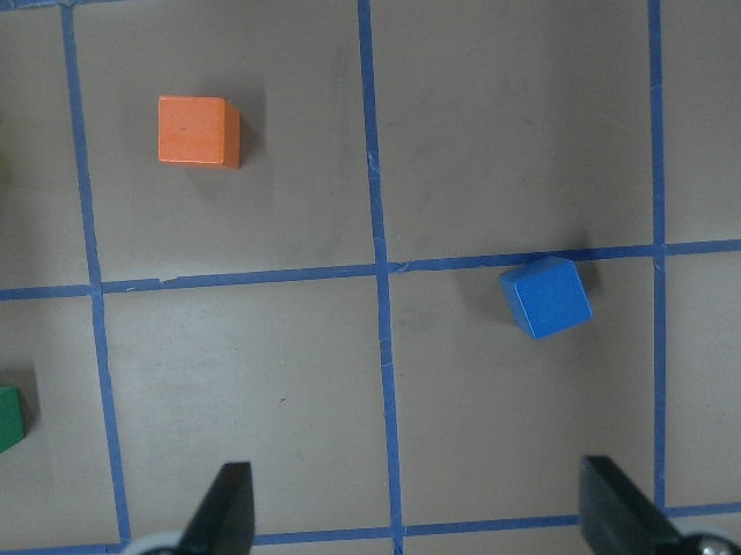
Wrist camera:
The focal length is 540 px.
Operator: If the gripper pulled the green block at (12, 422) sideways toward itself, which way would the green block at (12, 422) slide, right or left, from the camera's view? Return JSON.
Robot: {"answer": "right"}
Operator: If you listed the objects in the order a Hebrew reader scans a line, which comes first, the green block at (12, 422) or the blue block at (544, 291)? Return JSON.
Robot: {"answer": "the blue block"}
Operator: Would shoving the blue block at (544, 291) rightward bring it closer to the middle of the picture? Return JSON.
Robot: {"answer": "no"}
